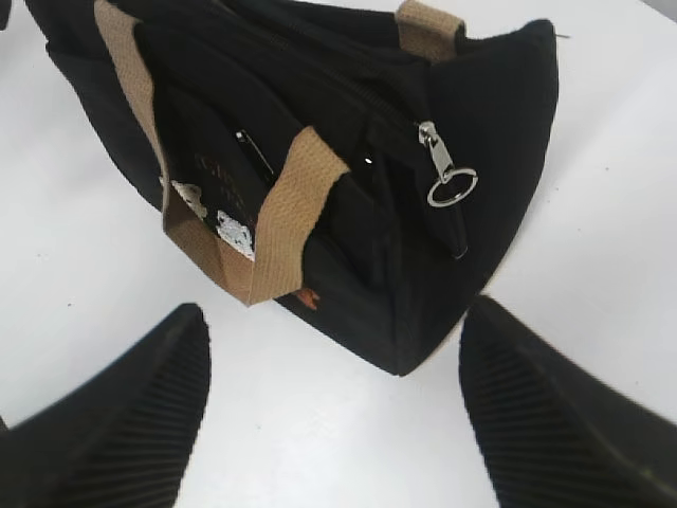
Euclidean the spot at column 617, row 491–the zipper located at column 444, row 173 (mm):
180
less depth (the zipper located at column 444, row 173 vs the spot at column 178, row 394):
spot at column 178, row 394
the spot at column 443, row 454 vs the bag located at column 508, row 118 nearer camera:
bag located at column 508, row 118
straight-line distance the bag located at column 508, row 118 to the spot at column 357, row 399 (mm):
209
